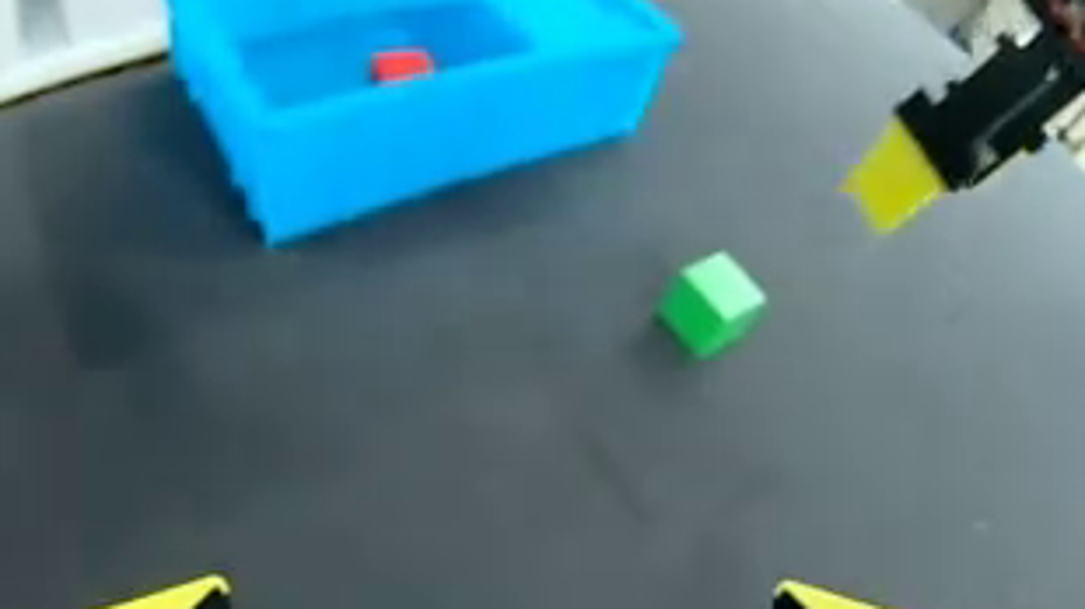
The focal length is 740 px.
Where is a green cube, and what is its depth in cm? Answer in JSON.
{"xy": [712, 302], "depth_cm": 30.3}
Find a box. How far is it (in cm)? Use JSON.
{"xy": [404, 152], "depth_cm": 31.2}
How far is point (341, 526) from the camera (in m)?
0.24
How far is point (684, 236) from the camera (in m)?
0.37
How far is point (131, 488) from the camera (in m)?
0.23
